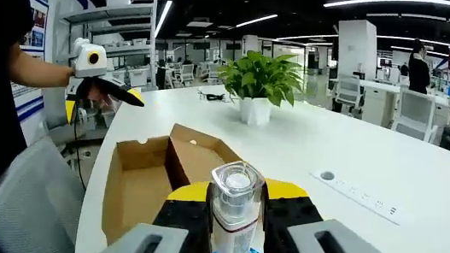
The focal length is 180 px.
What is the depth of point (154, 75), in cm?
219.8
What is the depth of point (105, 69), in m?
0.30
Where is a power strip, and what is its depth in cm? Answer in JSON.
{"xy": [374, 206], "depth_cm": 26.4}
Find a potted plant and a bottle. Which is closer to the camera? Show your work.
Potted plant: at (264, 80), depth ≈ 72.1 cm
Bottle: at (239, 183), depth ≈ 9.7 cm
Depths: 9.7 < 72.1
Answer: bottle
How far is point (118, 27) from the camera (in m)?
2.90
